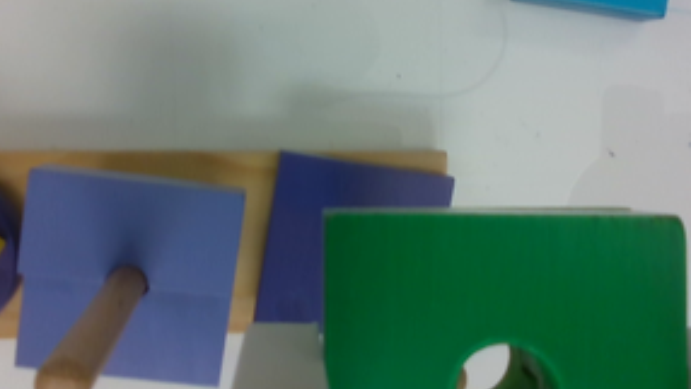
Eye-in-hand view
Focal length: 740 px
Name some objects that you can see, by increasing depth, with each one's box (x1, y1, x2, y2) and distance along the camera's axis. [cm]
1. blue wooden block: [17, 167, 244, 384]; 26.8 cm
2. purple square block: [256, 152, 454, 324]; 32.9 cm

